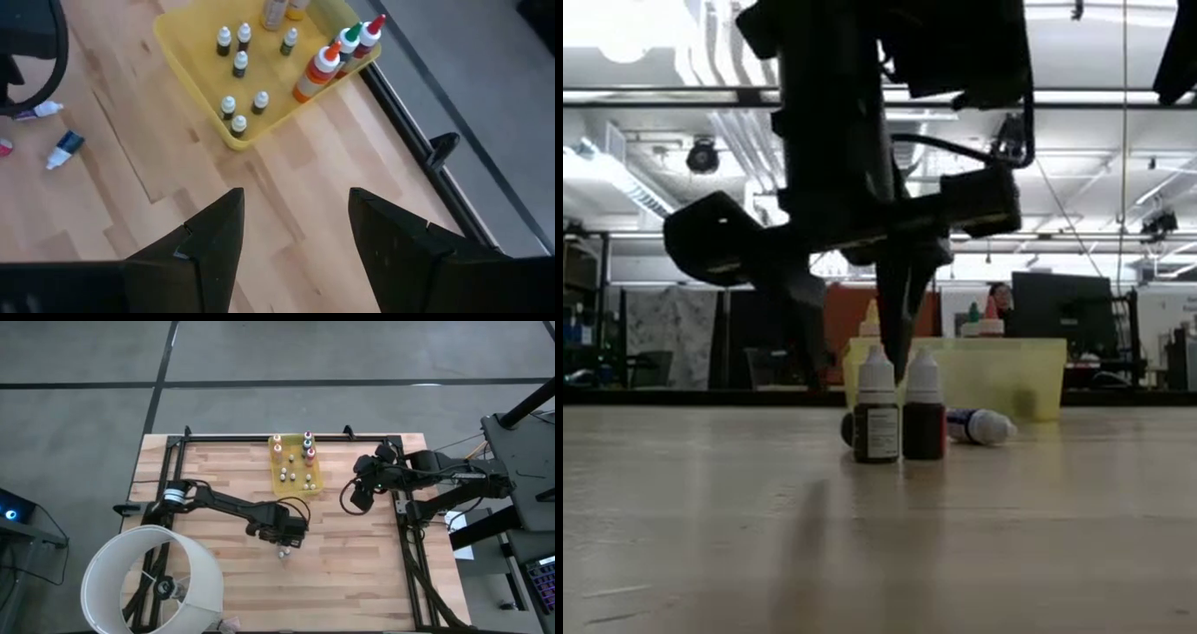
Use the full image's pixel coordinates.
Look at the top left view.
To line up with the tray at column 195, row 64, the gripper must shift left.
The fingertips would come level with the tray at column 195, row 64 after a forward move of 31.7 centimetres.
